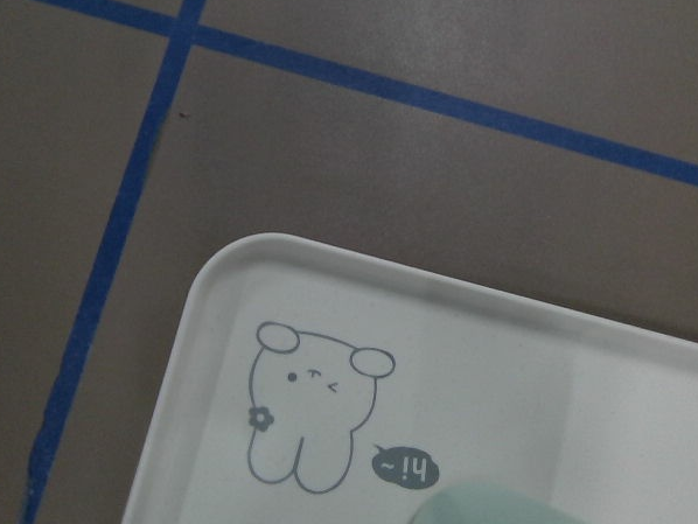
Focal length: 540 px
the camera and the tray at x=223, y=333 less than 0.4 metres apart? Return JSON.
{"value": true}

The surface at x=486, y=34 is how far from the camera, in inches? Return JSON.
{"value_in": 10.2}

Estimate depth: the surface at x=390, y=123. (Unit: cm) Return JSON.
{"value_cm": 24.8}

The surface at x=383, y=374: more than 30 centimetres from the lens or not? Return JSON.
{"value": false}

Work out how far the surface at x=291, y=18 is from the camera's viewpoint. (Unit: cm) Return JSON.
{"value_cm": 25.0}

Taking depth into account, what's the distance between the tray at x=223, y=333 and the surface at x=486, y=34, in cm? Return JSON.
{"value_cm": 18.5}

